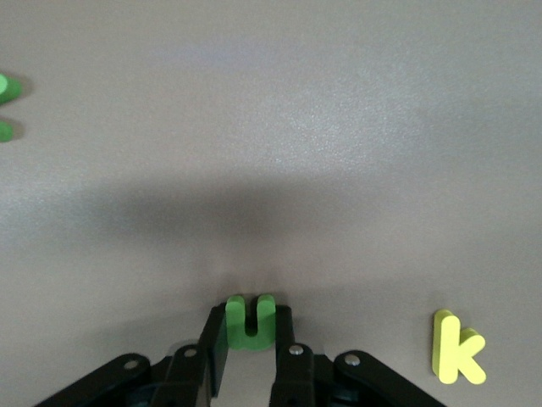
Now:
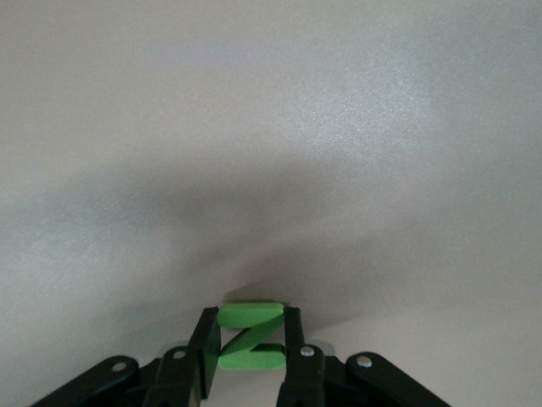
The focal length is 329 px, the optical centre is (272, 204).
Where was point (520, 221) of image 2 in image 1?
[294, 49]
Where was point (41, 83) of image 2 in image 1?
out of view
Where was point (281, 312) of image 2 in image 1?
on the gripper
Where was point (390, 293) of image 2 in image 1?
[147, 106]
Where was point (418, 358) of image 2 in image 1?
[169, 187]
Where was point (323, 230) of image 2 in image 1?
[82, 19]
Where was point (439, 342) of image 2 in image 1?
[193, 172]
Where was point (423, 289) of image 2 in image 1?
[183, 107]
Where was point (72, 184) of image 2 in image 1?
out of view
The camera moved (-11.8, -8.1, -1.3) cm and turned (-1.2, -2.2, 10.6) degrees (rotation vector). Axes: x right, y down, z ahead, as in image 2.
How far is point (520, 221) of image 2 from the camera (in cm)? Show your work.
In image 1: (294, 49)
Lens distortion: small
Corrected for the turn = (294, 49) rotated by (1.2, 2.2, -10.6) degrees = (277, 38)
Parallax in x = 277 - 520 = -243 px
Pixels from centre = 277 - 272 = 5 px
Depth = (focal length * move right - pixels from centre * move ahead) / parallax = (329 * (-11.8) - 5 * (-1.3)) / (-243) = (-3882.2 - (-6.5)) / (-243) = -3875.7 / (-243) = 15.9 cm
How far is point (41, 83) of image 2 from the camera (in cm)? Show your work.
In image 1: out of view, so can't triangulate
Depth ~ 15.4 cm
